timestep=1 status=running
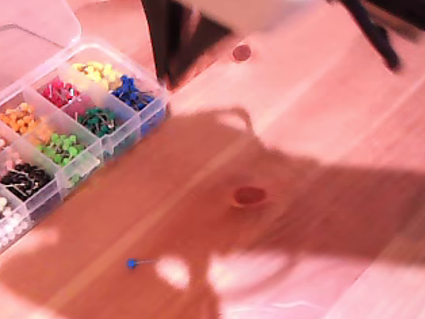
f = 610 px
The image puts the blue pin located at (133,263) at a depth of 0.275 metres.
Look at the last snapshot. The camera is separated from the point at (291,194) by 0.307 metres.
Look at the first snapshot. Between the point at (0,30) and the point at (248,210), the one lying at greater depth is the point at (0,30).
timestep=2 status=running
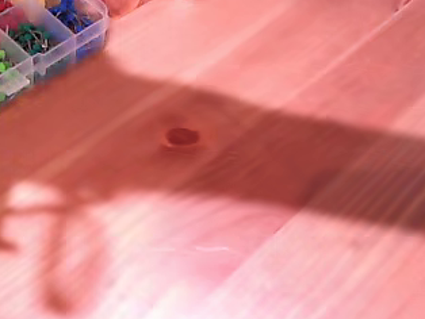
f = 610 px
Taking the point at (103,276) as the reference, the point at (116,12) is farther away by 0.087 metres.
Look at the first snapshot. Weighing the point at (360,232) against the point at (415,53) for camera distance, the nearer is the point at (360,232).
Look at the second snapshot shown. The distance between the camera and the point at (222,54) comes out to 0.334 metres.
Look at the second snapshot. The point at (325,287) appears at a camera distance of 0.268 metres.
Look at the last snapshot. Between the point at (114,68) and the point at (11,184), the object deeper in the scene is the point at (114,68).
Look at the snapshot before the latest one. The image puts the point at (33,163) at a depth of 0.299 metres.
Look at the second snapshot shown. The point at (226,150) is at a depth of 0.298 metres.
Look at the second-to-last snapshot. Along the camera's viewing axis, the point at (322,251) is 0.287 metres out.
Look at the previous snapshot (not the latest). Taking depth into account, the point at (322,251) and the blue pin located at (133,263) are 0.088 metres apart.
